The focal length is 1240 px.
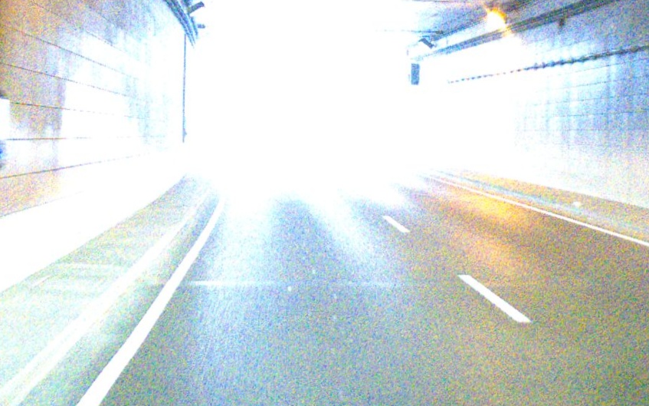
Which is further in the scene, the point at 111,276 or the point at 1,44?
the point at 111,276

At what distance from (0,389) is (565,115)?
22564mm

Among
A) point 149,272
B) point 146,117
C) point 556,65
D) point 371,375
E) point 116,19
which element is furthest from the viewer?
point 556,65

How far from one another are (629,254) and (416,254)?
8.70 feet

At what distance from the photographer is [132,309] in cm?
1062

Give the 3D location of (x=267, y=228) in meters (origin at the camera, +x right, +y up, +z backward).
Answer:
(-0.89, -0.37, -19.43)

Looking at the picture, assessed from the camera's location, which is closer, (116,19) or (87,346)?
(87,346)

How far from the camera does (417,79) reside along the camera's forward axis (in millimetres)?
49872

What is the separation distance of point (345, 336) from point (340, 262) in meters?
5.40

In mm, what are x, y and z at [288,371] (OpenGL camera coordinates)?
(-232, -1028, -8005)

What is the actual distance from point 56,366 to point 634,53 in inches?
668

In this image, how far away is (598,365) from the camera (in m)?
8.32

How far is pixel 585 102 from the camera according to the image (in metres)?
26.2

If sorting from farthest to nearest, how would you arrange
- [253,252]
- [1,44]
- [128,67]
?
1. [128,67]
2. [253,252]
3. [1,44]

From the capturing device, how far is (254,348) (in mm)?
8787

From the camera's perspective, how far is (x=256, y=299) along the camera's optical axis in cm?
1142

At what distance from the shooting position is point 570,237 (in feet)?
58.3

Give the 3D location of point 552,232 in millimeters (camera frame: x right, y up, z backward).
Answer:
(3378, -418, -18418)

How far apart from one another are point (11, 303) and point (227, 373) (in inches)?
102

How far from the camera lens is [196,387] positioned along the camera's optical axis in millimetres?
7526

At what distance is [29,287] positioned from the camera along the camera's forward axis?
10.7 metres

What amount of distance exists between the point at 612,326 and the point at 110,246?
6.69 metres

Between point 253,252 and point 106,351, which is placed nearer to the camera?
point 106,351
